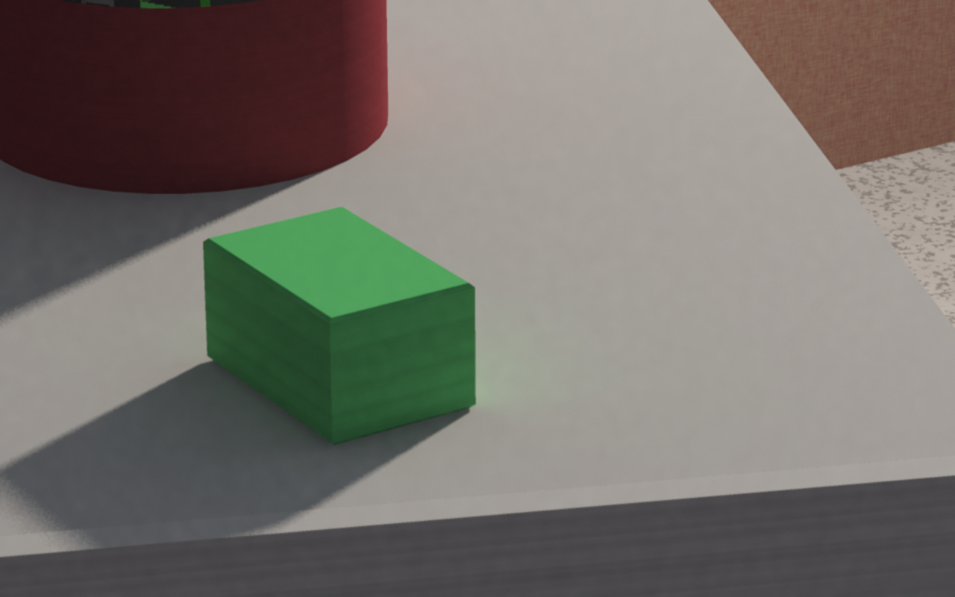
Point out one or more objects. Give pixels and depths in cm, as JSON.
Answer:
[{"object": "block", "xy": [340, 324], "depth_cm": 63.5}]

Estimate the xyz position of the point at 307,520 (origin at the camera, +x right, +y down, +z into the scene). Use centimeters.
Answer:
(-2.8, 3.7, 61.6)

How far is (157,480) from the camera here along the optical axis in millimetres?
632

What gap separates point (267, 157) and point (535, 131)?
64mm

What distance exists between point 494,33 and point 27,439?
0.761 ft

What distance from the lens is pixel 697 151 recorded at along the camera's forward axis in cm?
77.6

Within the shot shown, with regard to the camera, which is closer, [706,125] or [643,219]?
[643,219]

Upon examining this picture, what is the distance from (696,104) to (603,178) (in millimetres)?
49

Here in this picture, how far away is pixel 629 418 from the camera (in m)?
0.654

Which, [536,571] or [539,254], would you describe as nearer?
[536,571]

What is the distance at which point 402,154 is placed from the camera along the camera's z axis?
775 millimetres

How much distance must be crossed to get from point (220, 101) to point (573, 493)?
0.521 ft

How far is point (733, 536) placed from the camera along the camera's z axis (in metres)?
0.628

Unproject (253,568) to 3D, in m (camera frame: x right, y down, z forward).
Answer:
(-0.037, 0.045, 0.613)

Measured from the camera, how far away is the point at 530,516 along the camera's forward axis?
61.9 centimetres

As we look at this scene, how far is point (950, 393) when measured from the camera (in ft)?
2.174

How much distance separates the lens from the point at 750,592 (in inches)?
24.90

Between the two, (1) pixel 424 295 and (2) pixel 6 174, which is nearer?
(1) pixel 424 295
